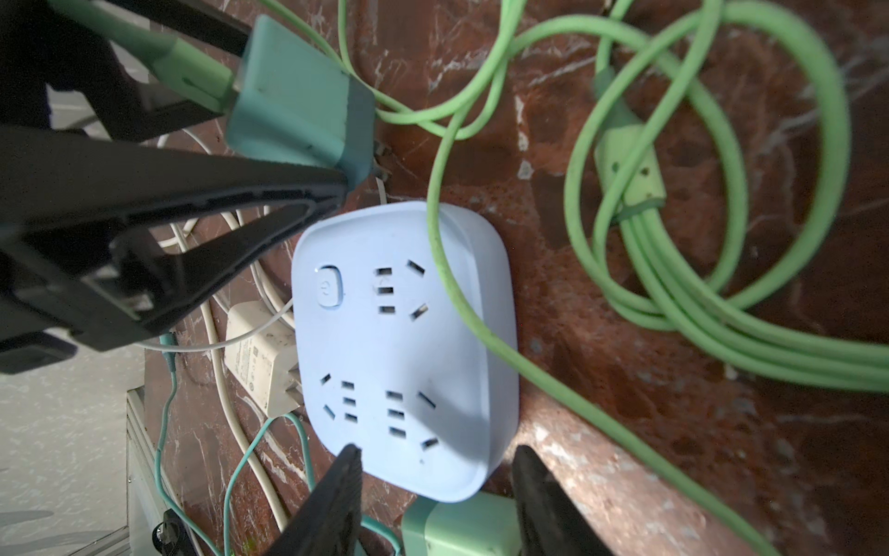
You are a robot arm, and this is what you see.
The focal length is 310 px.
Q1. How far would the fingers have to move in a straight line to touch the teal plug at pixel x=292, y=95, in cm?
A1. 11.5 cm.

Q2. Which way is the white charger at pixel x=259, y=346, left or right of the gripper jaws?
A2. Left.

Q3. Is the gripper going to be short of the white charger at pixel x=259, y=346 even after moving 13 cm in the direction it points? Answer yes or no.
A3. No.

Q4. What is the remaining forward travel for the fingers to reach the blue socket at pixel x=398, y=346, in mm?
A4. 27 mm.

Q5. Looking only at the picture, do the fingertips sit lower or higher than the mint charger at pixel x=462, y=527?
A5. Higher.

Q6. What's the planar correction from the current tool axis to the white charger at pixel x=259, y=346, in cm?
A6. 9.9 cm left and 2.8 cm down.

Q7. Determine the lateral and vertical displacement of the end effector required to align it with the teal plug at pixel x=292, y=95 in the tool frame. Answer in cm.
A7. 4.4 cm left and 9.2 cm up.

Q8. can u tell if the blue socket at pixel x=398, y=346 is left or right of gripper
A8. Left.

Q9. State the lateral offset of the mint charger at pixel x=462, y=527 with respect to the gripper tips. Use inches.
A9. 0.5 in right.

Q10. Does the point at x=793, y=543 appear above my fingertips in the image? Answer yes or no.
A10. No.

